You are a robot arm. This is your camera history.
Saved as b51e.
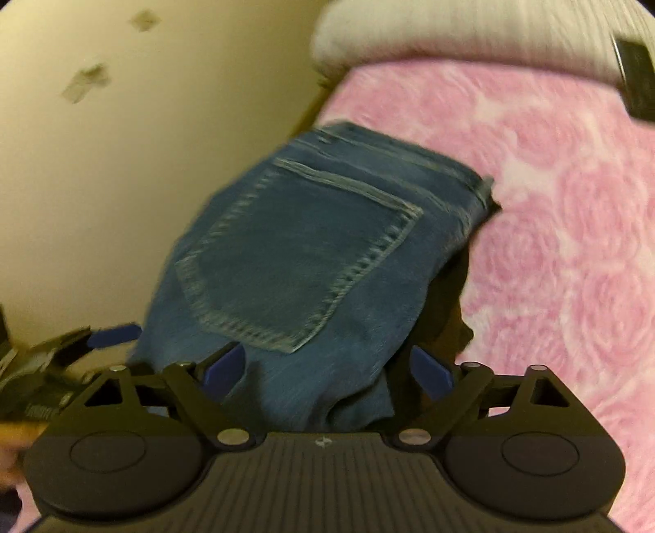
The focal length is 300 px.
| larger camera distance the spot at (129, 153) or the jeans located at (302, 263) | the spot at (129, 153) |
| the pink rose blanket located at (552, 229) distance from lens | 26cm |
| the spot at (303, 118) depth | 136cm |
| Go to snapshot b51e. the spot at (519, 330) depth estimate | 24cm |
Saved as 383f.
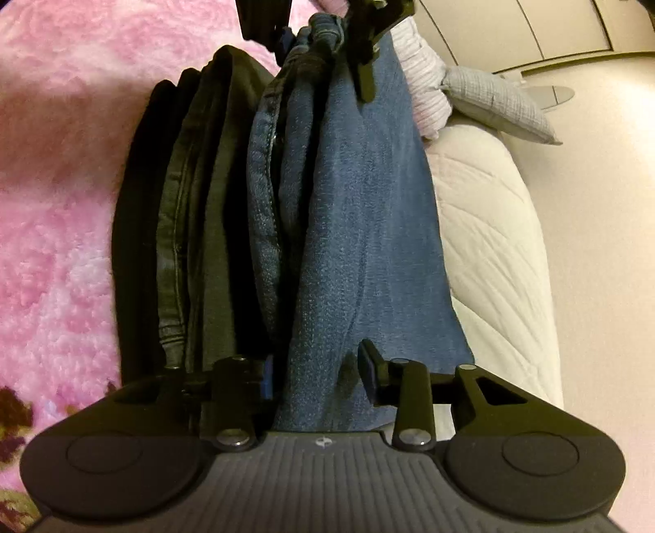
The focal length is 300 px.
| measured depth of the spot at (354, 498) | 4cm |
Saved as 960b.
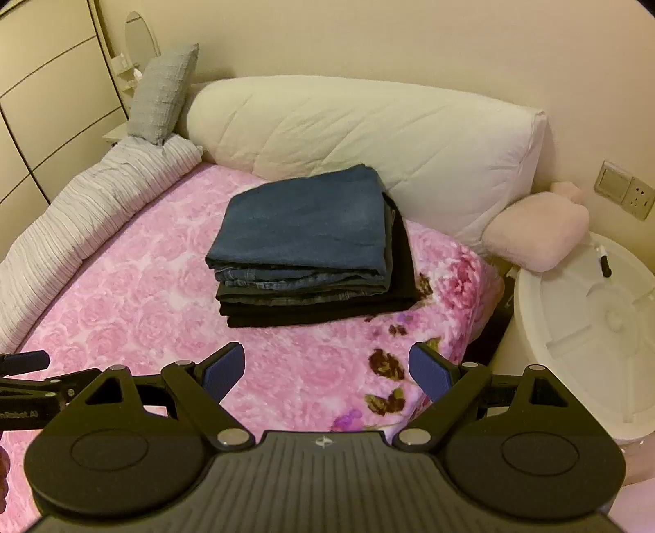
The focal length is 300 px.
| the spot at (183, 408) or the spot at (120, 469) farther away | the spot at (183, 408) |
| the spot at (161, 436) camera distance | 5cm |
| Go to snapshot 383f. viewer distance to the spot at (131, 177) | 19cm |
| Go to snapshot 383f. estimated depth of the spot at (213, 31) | 28cm |
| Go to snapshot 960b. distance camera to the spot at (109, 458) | 4cm |
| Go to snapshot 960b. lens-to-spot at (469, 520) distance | 3cm |
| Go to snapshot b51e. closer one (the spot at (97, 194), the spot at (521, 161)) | the spot at (521, 161) |
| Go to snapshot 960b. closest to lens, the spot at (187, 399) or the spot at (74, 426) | the spot at (74, 426) |
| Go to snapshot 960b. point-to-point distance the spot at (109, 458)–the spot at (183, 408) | 3cm |
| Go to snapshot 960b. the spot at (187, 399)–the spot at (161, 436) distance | 2cm |
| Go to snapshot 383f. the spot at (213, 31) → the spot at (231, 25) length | 5cm |
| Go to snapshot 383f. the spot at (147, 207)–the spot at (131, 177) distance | 3cm |
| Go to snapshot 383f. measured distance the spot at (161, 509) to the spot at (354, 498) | 3cm |
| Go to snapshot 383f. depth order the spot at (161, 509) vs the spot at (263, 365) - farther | the spot at (263, 365) |
